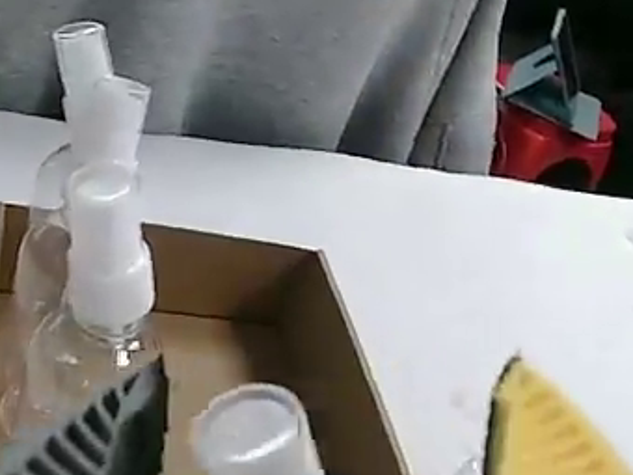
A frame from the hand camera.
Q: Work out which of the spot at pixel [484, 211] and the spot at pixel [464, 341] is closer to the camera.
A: The spot at pixel [464, 341]
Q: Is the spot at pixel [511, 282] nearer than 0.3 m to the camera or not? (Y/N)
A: N
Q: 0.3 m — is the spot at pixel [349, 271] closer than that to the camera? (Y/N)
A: N
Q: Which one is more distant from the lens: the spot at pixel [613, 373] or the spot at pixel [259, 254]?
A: The spot at pixel [613, 373]
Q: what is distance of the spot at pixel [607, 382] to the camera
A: Roughly 0.448 m
